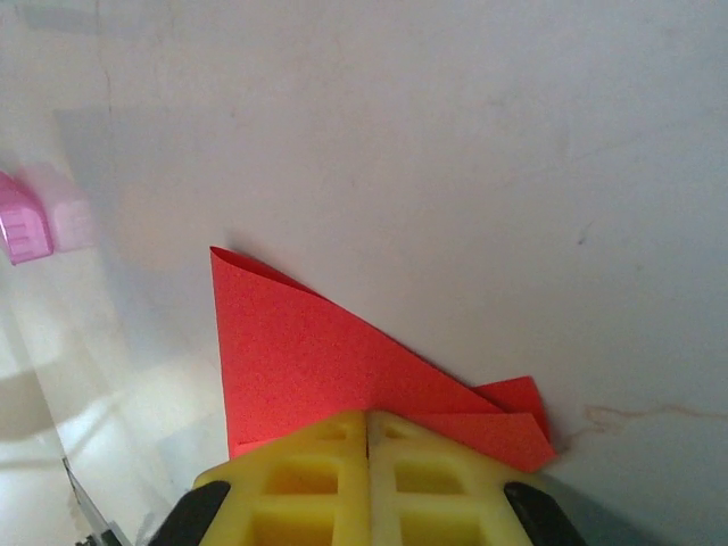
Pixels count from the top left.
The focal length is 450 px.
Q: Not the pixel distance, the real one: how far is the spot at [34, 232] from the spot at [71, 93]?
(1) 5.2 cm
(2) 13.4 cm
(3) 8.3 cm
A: (2) 13.4 cm
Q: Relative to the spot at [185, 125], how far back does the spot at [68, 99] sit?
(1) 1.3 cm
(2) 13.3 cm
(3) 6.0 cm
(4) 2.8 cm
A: (3) 6.0 cm
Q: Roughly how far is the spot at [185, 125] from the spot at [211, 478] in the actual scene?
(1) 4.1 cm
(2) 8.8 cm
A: (2) 8.8 cm
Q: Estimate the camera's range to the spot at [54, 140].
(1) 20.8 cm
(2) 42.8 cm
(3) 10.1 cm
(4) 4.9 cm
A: (1) 20.8 cm
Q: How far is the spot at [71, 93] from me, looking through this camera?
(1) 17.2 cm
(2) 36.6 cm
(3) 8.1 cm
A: (1) 17.2 cm
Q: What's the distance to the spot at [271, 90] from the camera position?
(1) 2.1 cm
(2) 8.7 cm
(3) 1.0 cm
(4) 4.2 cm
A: (2) 8.7 cm
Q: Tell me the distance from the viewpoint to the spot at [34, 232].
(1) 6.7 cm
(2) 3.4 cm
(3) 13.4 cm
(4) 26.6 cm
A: (4) 26.6 cm
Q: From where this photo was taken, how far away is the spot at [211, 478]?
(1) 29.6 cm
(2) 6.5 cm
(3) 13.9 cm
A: (2) 6.5 cm
